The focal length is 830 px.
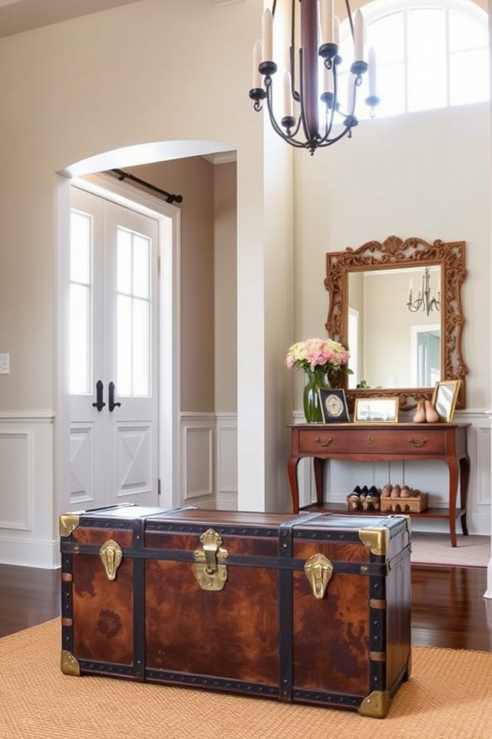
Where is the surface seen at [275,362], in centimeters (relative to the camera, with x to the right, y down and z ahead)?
(17, -4, 489)

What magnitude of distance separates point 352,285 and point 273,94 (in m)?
1.37

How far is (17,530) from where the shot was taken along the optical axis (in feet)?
16.2

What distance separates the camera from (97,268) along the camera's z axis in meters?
5.99

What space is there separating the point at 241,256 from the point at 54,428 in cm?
149

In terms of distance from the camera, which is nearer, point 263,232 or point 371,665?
point 371,665

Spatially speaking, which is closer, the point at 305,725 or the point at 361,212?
the point at 305,725

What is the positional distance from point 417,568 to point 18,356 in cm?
262

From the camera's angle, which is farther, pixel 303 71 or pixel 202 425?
pixel 202 425

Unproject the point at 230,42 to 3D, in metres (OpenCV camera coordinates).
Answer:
(-0.09, -1.82, 4.58)

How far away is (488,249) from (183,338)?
2.60 metres

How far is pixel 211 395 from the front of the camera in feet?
23.6

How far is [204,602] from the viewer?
2465 millimetres

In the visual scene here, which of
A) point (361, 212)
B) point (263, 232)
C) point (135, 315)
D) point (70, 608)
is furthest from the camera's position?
point (135, 315)

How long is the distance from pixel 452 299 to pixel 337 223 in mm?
902

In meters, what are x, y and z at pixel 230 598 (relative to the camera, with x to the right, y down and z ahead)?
(-0.05, 0.67, 2.44)

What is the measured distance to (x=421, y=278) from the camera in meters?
5.28

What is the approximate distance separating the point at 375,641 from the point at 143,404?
14.7ft

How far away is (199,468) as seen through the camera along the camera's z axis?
22.9 feet

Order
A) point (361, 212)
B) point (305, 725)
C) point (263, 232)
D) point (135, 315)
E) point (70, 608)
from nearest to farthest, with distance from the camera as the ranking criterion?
1. point (305, 725)
2. point (70, 608)
3. point (263, 232)
4. point (361, 212)
5. point (135, 315)

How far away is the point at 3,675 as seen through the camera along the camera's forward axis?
262 cm

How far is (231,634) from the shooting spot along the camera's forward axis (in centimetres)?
243

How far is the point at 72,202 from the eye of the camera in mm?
5694
